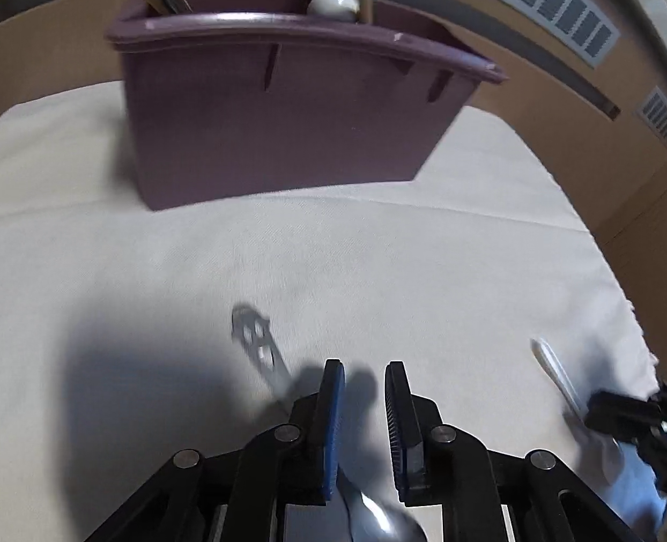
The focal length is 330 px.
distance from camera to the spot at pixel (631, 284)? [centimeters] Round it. 67 cm
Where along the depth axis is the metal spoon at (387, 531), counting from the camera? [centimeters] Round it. 10 cm
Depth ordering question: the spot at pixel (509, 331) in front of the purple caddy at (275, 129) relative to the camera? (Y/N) N
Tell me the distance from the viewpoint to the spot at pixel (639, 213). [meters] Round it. 0.62 m
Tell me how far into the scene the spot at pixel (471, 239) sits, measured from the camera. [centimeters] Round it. 21 cm
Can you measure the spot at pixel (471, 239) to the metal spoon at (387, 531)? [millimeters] 182 mm
